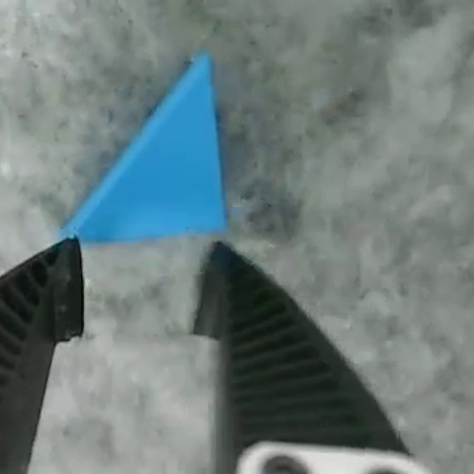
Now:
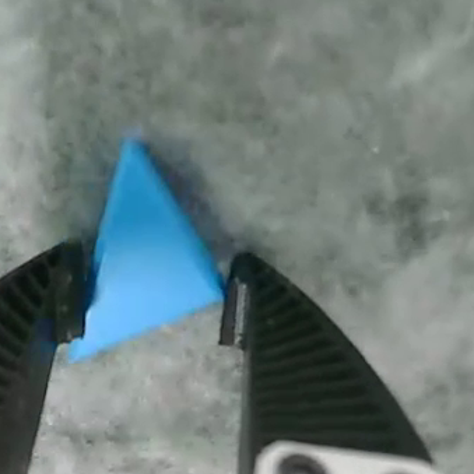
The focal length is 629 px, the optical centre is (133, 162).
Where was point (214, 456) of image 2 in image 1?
hidden
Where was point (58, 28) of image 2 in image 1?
out of view
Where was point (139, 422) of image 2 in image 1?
[170, 281]
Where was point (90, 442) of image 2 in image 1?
[122, 308]
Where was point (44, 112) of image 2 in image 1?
out of view
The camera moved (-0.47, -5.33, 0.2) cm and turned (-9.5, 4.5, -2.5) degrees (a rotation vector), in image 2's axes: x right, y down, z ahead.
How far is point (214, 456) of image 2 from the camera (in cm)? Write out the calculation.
Match in image 1: hidden, so can't triangulate
Depth by eye: about 14.0 cm
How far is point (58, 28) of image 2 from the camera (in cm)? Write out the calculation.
Match in image 1: out of view, so can't triangulate
Depth by eye: about 10.1 cm
